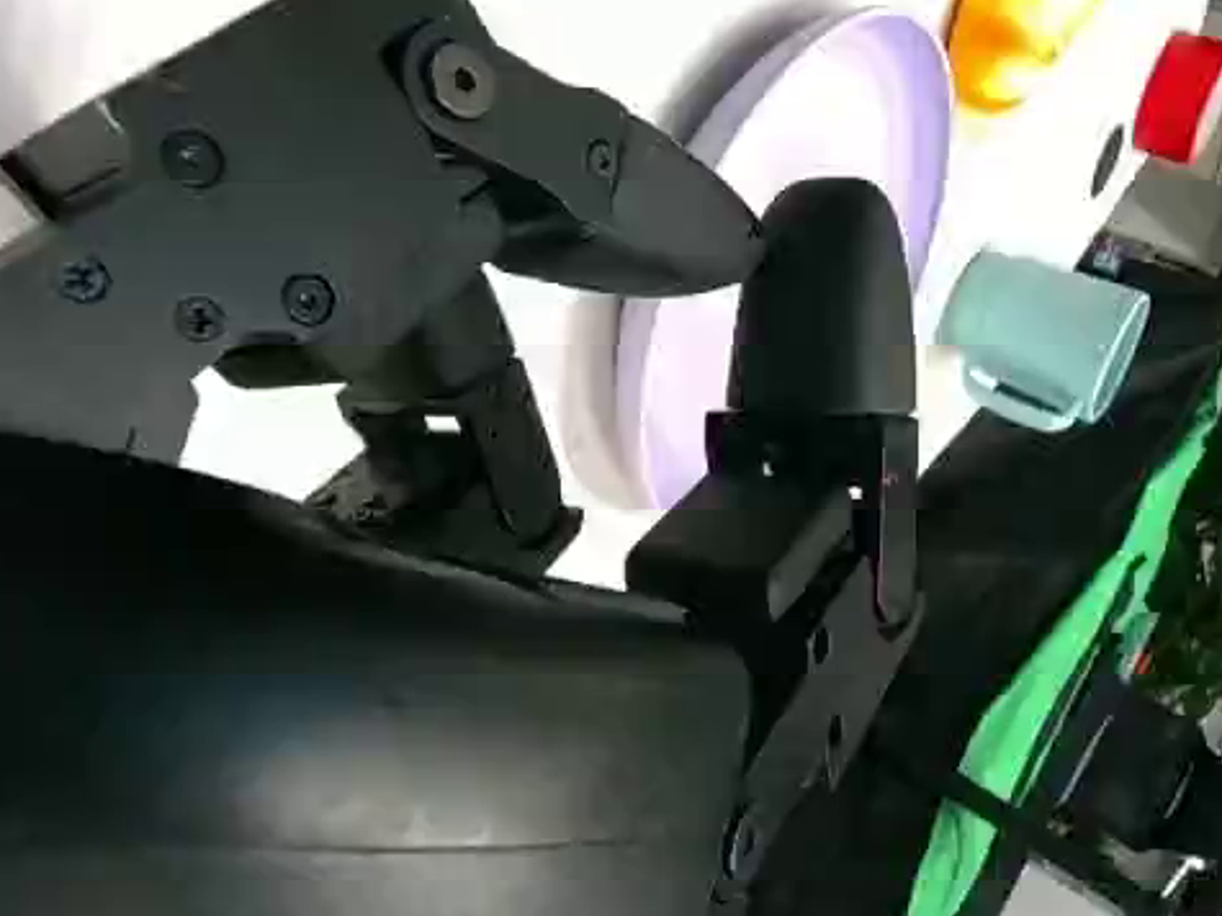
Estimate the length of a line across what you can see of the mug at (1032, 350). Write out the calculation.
Real span ≈ 9.2 cm
Opposite edges: (1008, 417), (1064, 267)
Span in the image = √((1064 − 1008)² + (417 − 267)²) = 160 px
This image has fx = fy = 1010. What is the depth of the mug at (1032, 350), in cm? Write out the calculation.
Depth = focal length × real span / span in the image = 1010 × 9.2 / 160 = 58.1 cm
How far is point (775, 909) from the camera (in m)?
0.840
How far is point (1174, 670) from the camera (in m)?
4.366
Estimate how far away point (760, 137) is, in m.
0.331
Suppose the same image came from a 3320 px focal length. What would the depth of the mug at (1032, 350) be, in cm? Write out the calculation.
Depth = focal length × real span / span in the image = 3320 × 9.2 / 160 = 190.9 cm
